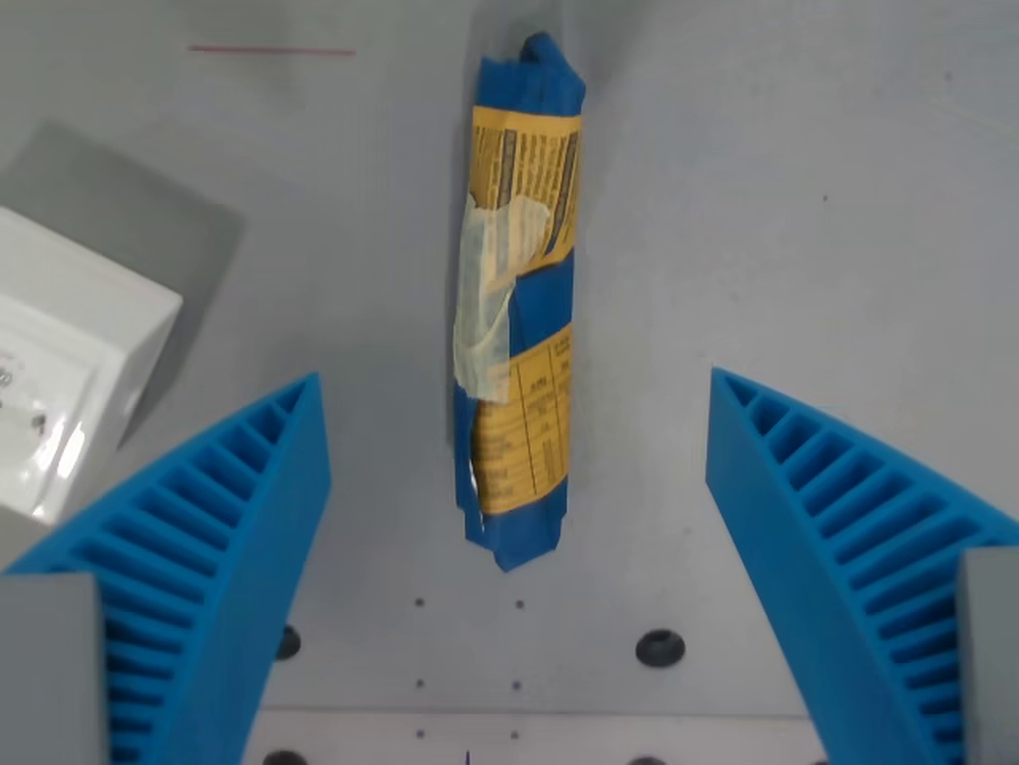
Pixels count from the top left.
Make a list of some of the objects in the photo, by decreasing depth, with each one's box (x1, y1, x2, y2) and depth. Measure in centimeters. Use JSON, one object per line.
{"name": "blue and yellow package", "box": [454, 33, 586, 571], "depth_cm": 27.2}
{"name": "white plastic box", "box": [0, 209, 182, 524], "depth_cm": 25.5}

